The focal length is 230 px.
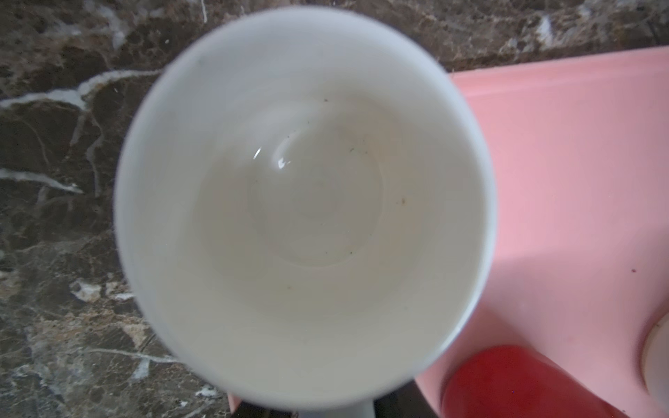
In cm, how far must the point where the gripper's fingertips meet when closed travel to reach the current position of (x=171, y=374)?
12.4

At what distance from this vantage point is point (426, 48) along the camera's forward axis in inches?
5.25

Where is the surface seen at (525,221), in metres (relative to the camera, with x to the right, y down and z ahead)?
(0.120, 0.007, 0.145)

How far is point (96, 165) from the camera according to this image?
0.13m

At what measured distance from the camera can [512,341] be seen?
15.6 centimetres

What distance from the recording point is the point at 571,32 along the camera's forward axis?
0.448ft

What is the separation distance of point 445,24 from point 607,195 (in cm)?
14.1

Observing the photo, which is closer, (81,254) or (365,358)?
(365,358)

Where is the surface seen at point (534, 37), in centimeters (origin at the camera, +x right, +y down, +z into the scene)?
(11.8, -9.3, 13.6)

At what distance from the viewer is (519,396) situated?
121 mm

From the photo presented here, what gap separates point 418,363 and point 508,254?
131 millimetres

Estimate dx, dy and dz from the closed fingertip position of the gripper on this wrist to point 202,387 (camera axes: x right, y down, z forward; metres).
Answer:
(-0.082, 0.056, 0.057)

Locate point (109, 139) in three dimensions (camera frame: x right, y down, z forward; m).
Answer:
(-0.123, -0.036, 0.130)

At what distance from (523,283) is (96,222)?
0.26m

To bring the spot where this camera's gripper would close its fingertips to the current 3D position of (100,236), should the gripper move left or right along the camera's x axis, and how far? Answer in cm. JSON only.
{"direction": "left", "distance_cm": 13.4}

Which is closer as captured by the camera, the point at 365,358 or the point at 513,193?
the point at 365,358

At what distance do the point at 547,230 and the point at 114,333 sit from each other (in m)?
0.28

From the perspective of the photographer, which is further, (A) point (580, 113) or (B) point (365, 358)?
(A) point (580, 113)

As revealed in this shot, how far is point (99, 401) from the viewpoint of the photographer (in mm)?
148

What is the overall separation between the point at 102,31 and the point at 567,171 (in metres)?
0.27

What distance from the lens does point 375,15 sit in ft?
0.43

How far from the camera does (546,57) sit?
0.452ft

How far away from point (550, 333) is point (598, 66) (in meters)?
0.15

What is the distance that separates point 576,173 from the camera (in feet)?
0.47

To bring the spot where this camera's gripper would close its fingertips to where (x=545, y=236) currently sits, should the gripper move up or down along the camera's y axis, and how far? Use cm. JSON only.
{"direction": "up", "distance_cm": 3.5}
